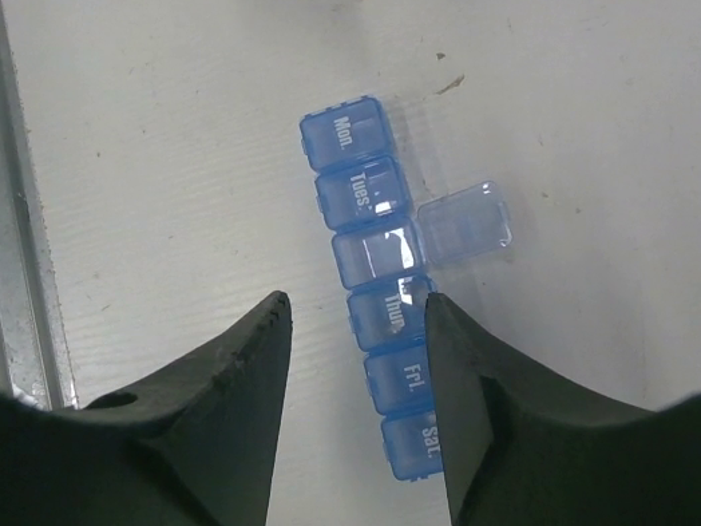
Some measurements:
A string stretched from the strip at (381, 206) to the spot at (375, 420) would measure 0.102 meters.
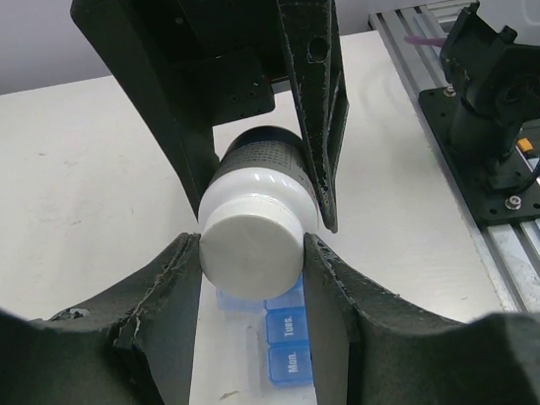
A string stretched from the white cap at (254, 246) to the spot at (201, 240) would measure 0.019 meters.
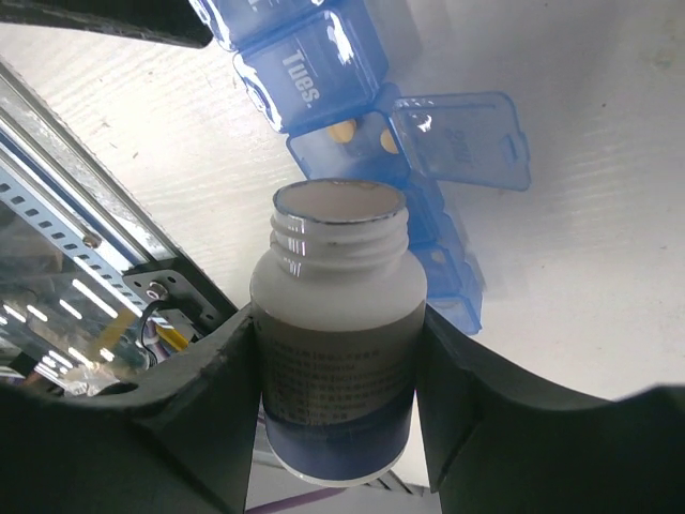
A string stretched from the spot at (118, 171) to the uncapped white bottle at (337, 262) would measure 0.174 meters.
